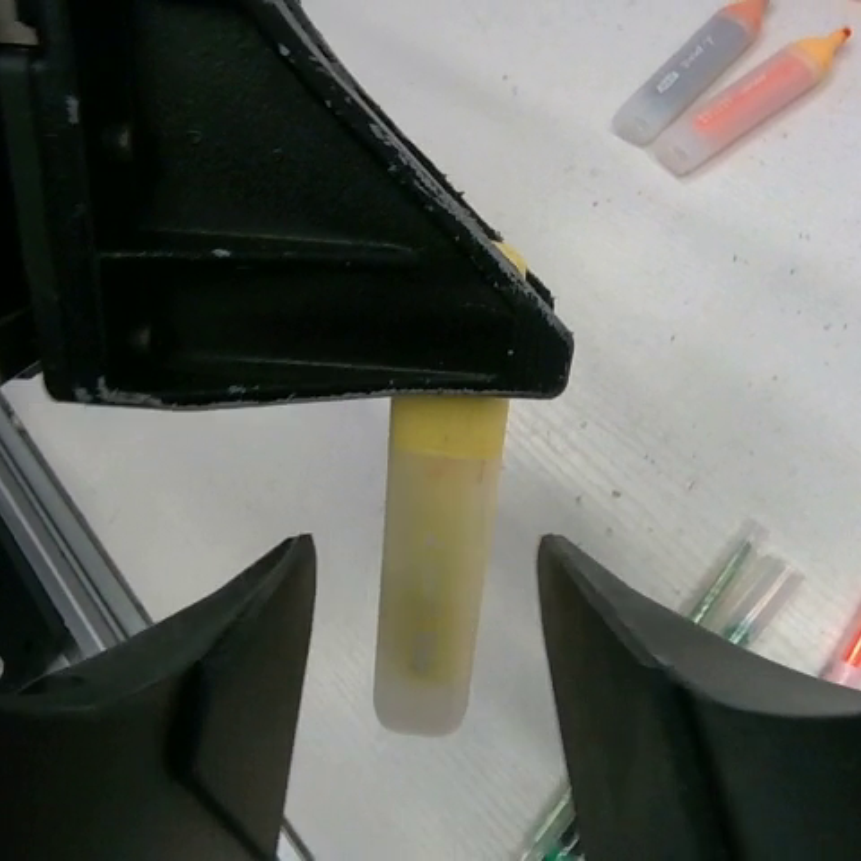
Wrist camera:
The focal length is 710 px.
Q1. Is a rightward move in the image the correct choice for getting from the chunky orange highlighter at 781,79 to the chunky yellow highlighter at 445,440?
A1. No

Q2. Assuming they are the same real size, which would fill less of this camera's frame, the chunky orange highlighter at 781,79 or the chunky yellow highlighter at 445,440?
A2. The chunky orange highlighter

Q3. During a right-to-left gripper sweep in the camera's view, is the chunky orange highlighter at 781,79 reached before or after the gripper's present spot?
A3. Before

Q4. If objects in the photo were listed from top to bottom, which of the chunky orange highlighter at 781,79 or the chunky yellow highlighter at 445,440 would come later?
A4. The chunky yellow highlighter

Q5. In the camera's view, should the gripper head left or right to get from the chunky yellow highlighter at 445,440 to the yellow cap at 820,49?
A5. Right

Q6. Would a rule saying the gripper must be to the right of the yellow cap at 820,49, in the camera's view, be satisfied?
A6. No

